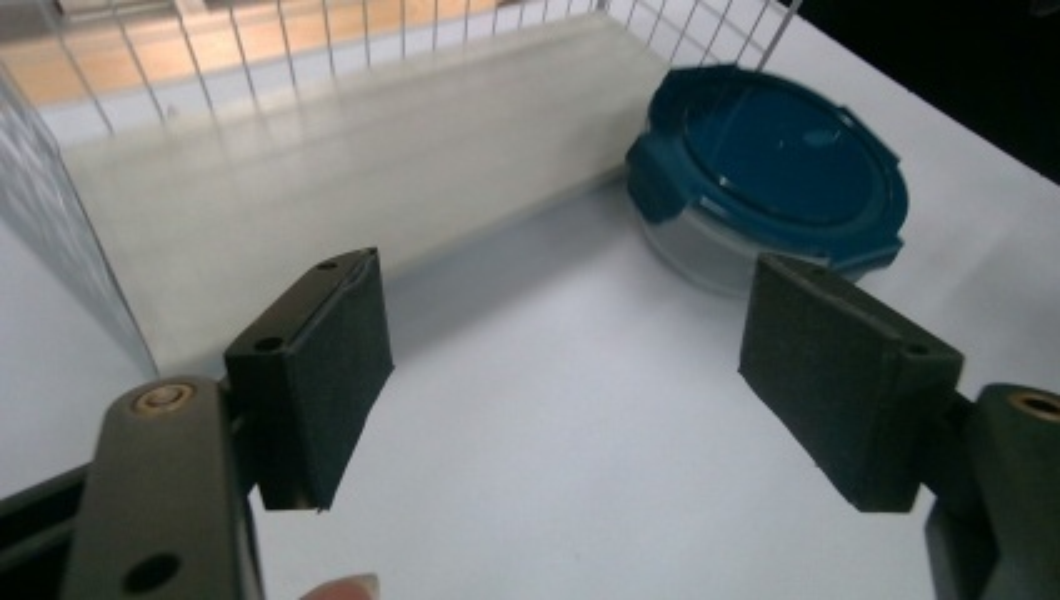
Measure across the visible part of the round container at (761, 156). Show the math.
True span ≈ 15.4 cm
Opposite edges: (628, 178), (903, 178)
Span in pixels = 903 − 628 = 275 px
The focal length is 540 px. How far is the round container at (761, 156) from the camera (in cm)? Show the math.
Depth = focal length × true span / span in pixels = 540 × 15.4 / 275 = 30.2 cm
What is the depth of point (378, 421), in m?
0.24
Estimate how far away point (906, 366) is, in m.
0.07
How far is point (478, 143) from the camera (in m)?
0.34
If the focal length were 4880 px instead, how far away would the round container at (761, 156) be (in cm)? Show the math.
Depth = focal length × true span / span in pixels = 4880 × 15.4 / 275 = 273.3 cm
